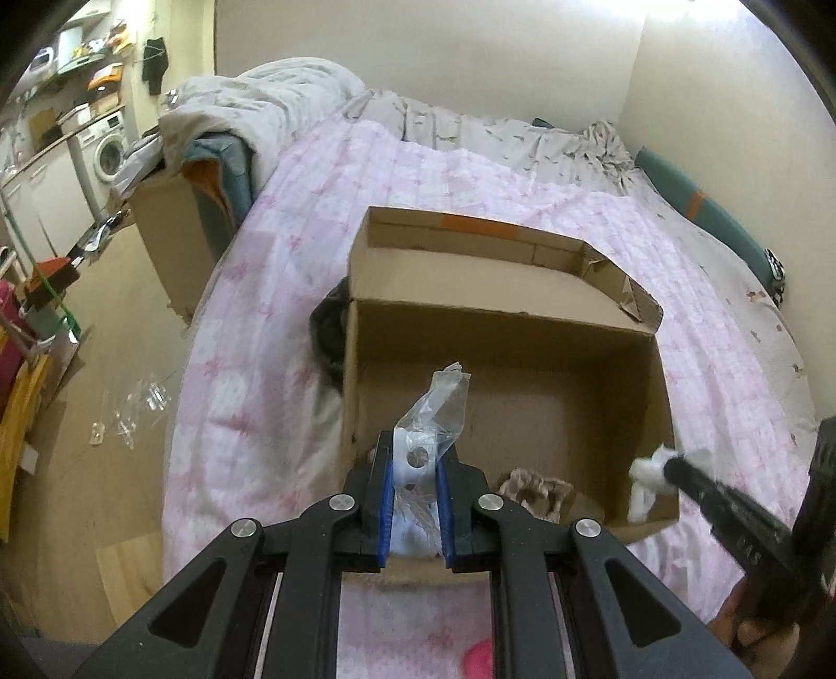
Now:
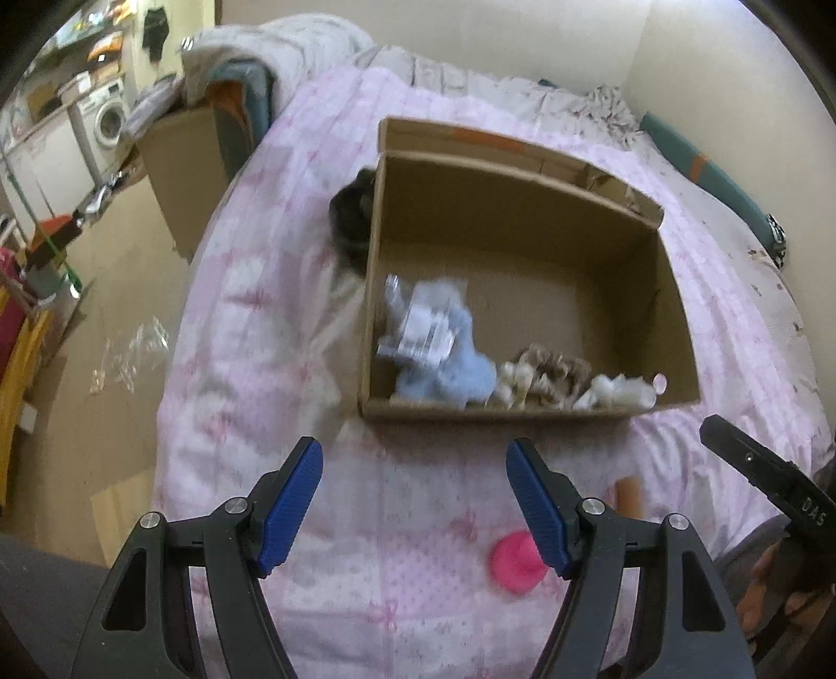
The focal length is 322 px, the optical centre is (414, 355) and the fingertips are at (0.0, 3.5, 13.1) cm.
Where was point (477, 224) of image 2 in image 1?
[460, 348]
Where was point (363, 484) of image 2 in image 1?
[352, 607]
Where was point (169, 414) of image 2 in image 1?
[172, 526]
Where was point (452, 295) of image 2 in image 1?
[432, 438]
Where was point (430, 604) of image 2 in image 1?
out of view
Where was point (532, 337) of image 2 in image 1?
[515, 453]
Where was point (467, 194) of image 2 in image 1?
[448, 327]
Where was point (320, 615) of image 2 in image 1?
out of view
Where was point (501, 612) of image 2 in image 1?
out of view
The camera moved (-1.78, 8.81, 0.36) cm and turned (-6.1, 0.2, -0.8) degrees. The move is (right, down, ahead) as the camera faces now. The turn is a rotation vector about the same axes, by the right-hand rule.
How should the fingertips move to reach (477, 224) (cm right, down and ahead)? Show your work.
In image 1: (460, 348)
Lens distortion: too large to triangulate
Depth ≈ 28.3 cm
Right of the camera ≈ 6.0 cm
Down from the camera ≈ -12.4 cm
From the fingertips = (right, down, depth) - fingertips = (6.0, -12.4, 28.3) - (0.0, 3.5, 13.1) = (6.0, -15.9, 15.2) cm
If I closed now, would that point be between the fingertips? no
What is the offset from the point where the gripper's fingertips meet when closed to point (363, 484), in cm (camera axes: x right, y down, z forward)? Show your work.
In image 1: (352, 607)
Lens distortion: too large to triangulate
Depth ≈ 21.4 cm
Right of the camera ≈ -3.6 cm
Down from the camera ≈ 9.2 cm
From the fingertips = (right, down, depth) - fingertips = (-3.6, 9.2, 21.4) - (0.0, 3.5, 13.1) = (-3.6, 5.7, 8.3) cm
If I closed now, would that point be between the fingertips? no
